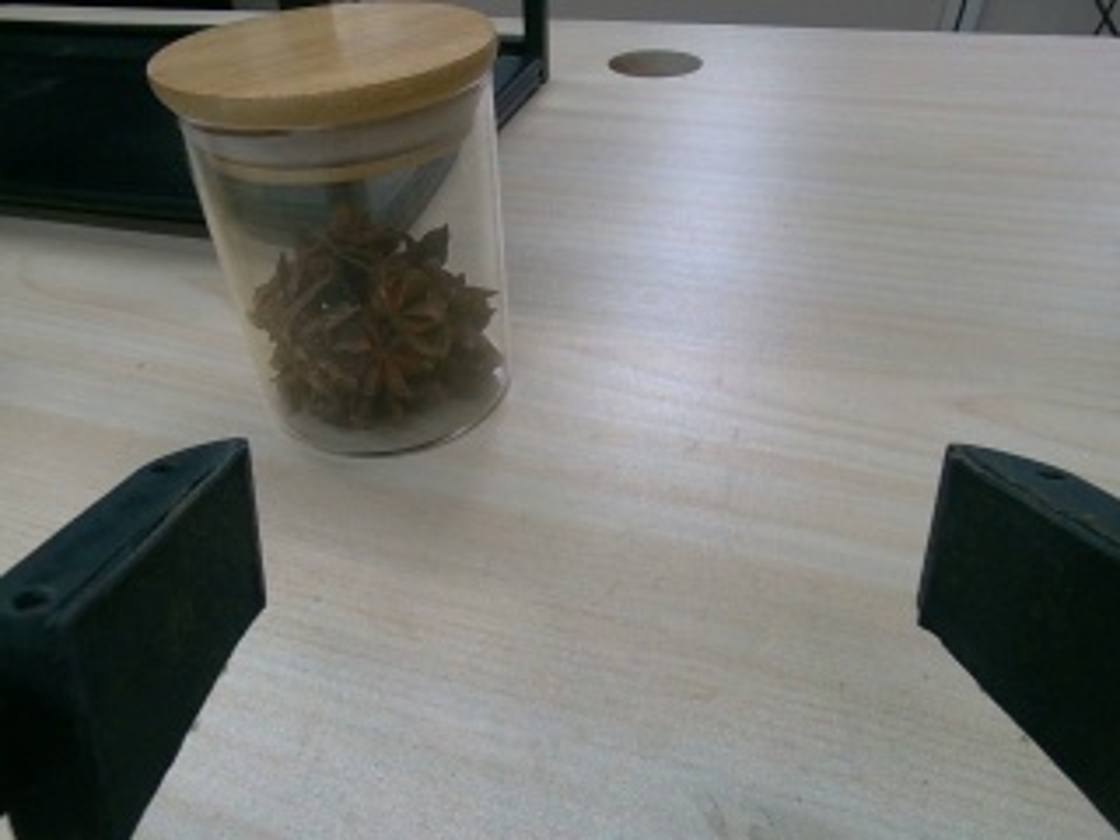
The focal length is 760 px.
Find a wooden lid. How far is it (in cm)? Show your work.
Position in the image: (330, 64)
Endpoints: (157, 87), (494, 45)
Apparent span = √((494 − 157)² + (87 − 45)²) = 340 px
Physical span ≈ 6.1 cm
Depth = focal length × physical span / apparent span = 760 × 6.1 / 340 = 13.6 cm
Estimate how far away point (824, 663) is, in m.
0.14
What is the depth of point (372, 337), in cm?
16.3
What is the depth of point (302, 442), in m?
0.19
